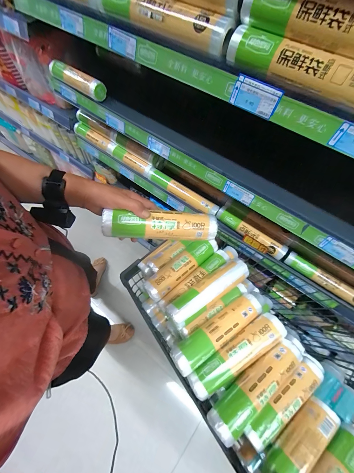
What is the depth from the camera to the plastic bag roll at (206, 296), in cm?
49.3
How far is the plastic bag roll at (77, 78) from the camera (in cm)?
70.1
